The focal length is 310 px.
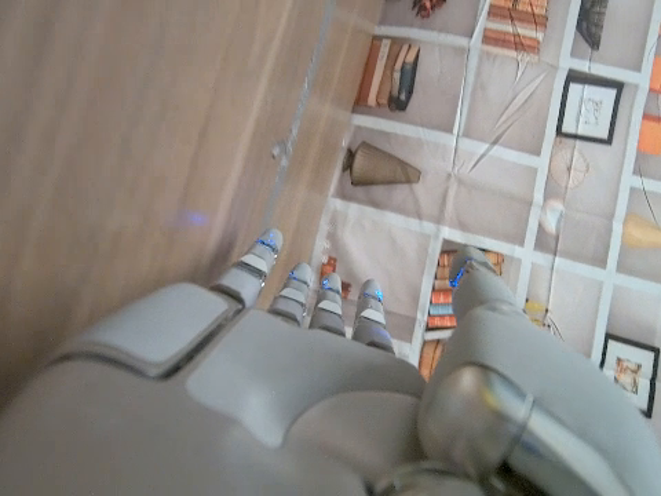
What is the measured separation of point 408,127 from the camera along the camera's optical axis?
1.784 ft

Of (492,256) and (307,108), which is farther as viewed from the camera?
(492,256)

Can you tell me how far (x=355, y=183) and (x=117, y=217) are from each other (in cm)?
45.3

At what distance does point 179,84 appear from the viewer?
0.129m

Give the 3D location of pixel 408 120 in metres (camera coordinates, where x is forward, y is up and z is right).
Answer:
(0.545, 0.209, 0.140)

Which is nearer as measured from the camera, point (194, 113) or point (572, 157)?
point (194, 113)

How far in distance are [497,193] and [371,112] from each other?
0.850ft

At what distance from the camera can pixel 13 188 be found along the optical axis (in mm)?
81

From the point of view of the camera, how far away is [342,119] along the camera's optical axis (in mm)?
495

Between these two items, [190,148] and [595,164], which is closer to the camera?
[190,148]

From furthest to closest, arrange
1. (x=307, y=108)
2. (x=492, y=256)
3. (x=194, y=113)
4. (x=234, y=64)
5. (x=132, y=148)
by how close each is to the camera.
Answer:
(x=492, y=256)
(x=307, y=108)
(x=234, y=64)
(x=194, y=113)
(x=132, y=148)

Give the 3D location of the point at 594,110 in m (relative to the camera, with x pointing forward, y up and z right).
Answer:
(0.516, 0.221, 0.462)

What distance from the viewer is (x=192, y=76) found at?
13.4 cm

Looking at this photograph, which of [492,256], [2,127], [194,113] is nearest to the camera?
[2,127]

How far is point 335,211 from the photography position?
53.8 centimetres

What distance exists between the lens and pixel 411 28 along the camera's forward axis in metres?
0.567

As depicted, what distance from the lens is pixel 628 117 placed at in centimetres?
51.0

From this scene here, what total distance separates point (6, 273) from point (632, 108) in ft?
2.559

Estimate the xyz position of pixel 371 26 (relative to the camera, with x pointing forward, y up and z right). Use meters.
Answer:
(0.543, 0.355, 0.073)

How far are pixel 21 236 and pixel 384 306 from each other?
0.471 m

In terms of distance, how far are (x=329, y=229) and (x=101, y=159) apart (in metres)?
0.437

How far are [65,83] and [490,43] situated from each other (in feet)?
2.151

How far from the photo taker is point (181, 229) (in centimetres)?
15.3
